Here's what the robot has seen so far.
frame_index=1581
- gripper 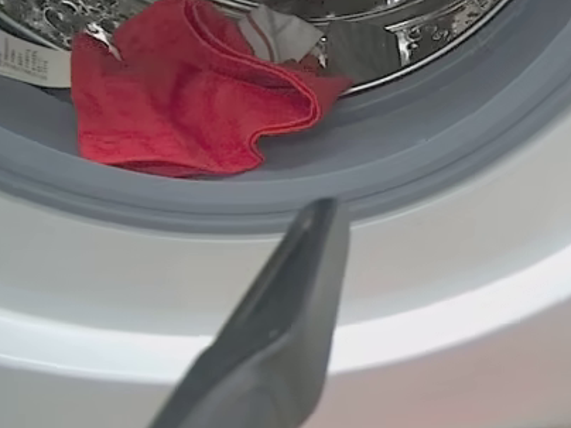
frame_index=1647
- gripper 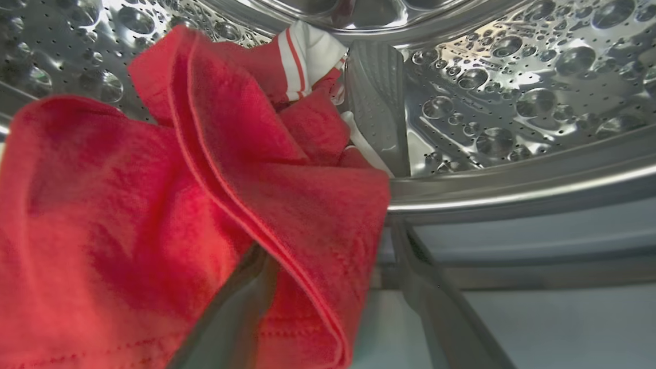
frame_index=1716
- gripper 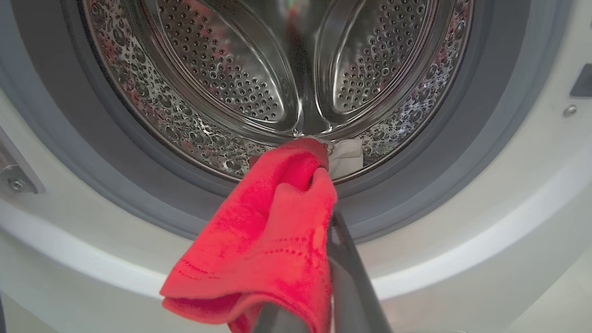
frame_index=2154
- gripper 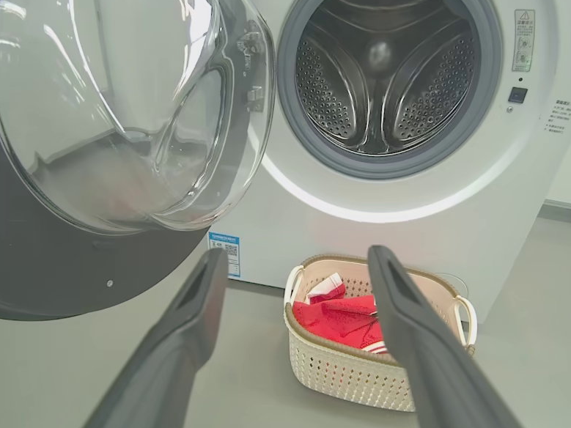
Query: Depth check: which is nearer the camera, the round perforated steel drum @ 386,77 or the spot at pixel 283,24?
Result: spot at pixel 283,24
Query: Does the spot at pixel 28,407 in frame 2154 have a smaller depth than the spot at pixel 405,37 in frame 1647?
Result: no
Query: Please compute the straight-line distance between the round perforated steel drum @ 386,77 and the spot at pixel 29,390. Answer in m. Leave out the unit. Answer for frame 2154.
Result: 0.898
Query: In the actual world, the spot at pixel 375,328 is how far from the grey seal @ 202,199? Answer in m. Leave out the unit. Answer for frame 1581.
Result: 0.109
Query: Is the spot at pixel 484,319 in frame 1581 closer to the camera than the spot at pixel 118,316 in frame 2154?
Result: yes
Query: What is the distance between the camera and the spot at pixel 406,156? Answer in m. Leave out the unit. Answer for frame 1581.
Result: 0.292
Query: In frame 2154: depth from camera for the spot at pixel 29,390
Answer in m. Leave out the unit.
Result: 0.451
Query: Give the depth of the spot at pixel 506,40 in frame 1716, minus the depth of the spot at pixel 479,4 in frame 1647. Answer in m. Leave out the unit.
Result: -0.130
